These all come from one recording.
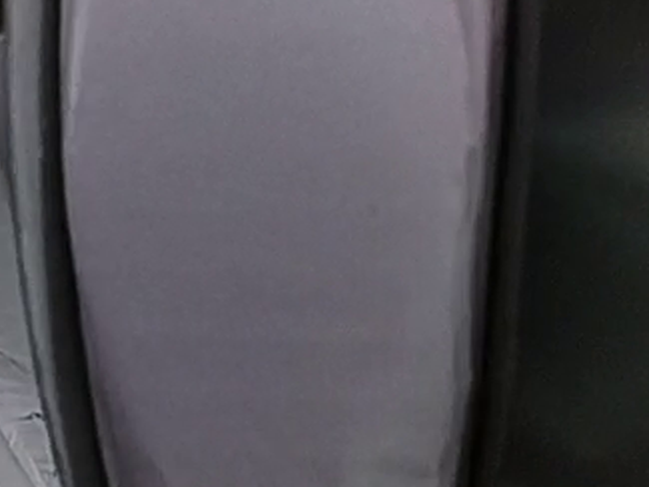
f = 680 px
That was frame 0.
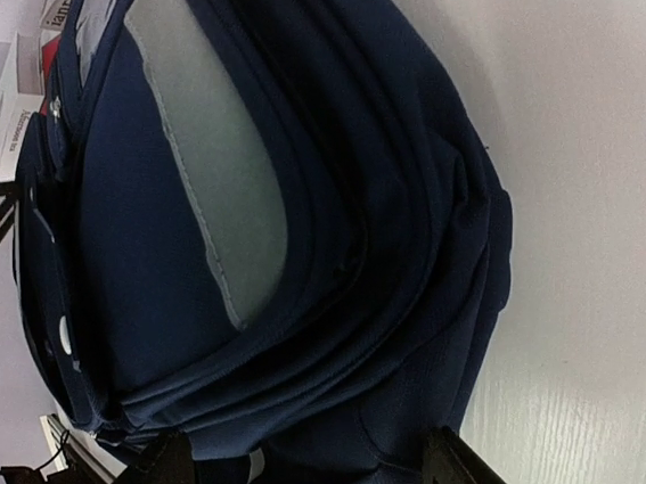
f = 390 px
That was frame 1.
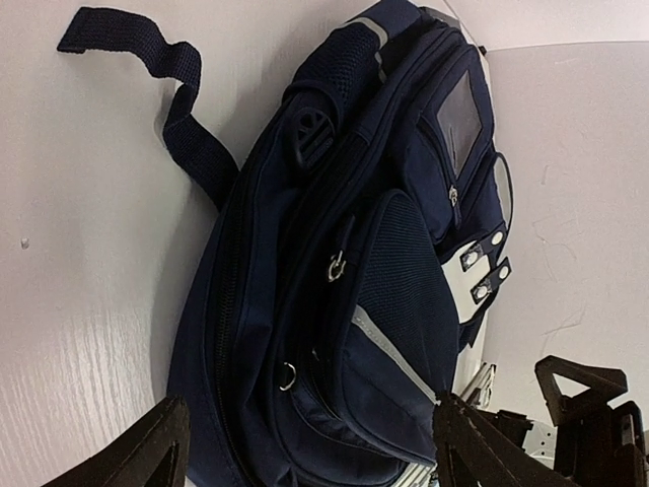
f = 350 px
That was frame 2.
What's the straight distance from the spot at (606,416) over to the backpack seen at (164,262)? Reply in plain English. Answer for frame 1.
The segment joining the spot at (606,416) and the backpack seen at (164,262) has a length of 15.9 centimeters.
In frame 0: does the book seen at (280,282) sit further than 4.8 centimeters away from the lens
Yep.
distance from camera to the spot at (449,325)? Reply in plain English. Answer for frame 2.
Seen from the camera, the spot at (449,325) lies at a depth of 29.3 centimeters.
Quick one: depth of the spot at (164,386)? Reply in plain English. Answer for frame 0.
The distance between the lens and the spot at (164,386) is 6.3 centimeters.
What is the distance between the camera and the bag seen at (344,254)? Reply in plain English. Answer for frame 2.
From the look of it, the bag seen at (344,254) is 17.2 centimeters from the camera.
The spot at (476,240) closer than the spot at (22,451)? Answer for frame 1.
Yep.
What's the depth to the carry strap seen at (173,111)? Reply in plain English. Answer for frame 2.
The distance from the camera to the carry strap seen at (173,111) is 14.8 centimeters.
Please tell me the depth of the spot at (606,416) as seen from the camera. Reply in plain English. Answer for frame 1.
Along the camera's viewing axis, the spot at (606,416) is 10.6 centimeters out.
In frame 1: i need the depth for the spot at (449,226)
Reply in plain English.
The spot at (449,226) has a depth from the camera of 10.3 centimeters.
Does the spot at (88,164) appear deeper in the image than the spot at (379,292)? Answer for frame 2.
Nope.
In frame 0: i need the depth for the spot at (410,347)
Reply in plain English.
The spot at (410,347) lies at roughly 6.3 centimeters from the camera.
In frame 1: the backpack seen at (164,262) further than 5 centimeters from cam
Yep.
